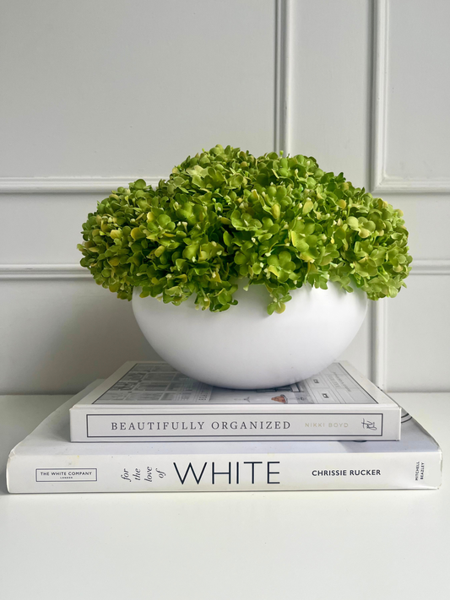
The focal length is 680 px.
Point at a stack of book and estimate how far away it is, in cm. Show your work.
Pixel: (223, 436)
Edge pixels: (10, 453), (429, 436)
Size in the image = sqrt((429 - 10)**2 + (453 - 436)**2) = 419 px
Real size ~ 29.8 cm
Distance from the camera = focal length * real size / size in the image = 680 * 29.8 / 419 = 48.4 cm
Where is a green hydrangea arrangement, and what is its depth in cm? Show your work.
Pixel: (245, 231)
Edge pixels: (83, 234), (407, 231)
Size in the image = sqrt((407 - 83)**2 + (234 - 231)**2) = 324 px
Real size ~ 22.3 cm
Distance from the camera = focal length * real size / size in the image = 680 * 22.3 / 324 = 46.8 cm
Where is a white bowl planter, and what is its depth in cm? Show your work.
Pixel: (254, 335)
Edge pixels: (148, 340), (357, 330)
Size in the image = sqrt((357 - 148)**2 + (340 - 330)**2) = 209 px
Real size ~ 15.0 cm
Distance from the camera = focal length * real size / size in the image = 680 * 15.0 / 209 = 48.8 cm
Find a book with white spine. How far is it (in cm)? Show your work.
Pixel: (216, 463)
Edge pixels: (10, 463), (439, 463)
Size in the image = 439 - 10 = 429 px
Real size ~ 29.5 cm
Distance from the camera = focal length * real size / size in the image = 680 * 29.5 / 429 = 46.8 cm
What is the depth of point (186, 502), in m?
0.46
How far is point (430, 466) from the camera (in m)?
0.47
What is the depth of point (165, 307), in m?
0.49
